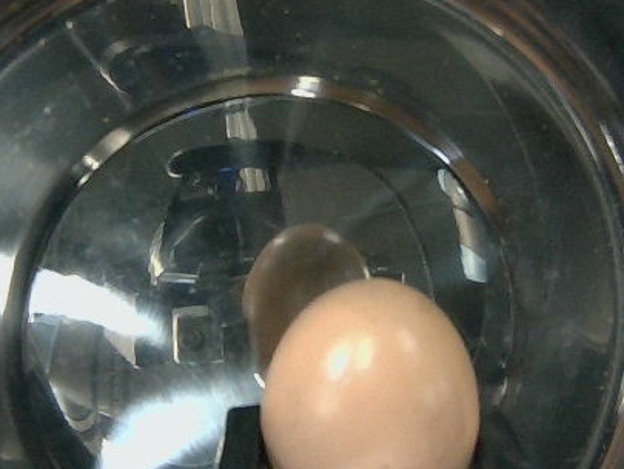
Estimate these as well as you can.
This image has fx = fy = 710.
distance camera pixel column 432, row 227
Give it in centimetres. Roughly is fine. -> 19 centimetres
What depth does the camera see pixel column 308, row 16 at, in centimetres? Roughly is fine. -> 17 centimetres
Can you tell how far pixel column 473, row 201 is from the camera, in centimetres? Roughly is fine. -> 19 centimetres
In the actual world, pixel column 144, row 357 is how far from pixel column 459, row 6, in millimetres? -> 114 millimetres
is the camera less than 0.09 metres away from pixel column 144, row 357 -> no
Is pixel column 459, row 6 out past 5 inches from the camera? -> yes
